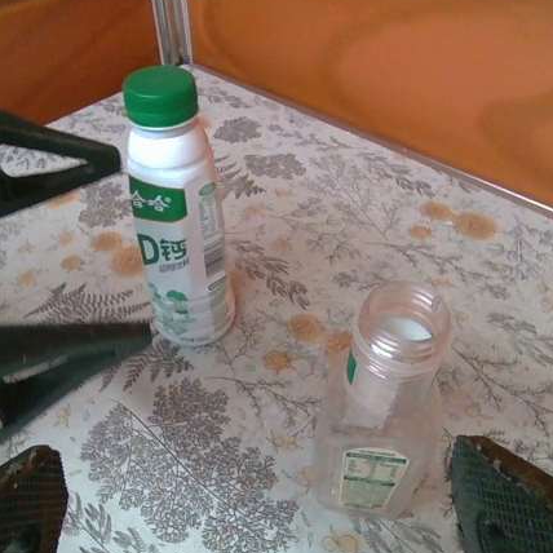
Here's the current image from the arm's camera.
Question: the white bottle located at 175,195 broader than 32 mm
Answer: yes

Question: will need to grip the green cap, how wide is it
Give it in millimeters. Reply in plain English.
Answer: The green cap is roughly 39 mm across.

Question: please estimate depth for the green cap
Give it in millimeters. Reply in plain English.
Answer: Measured from the camera, the green cap is 263 mm away.

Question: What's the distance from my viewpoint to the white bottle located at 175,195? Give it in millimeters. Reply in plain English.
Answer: Relative to the camera, the white bottle located at 175,195 sits at a depth of 294 mm.

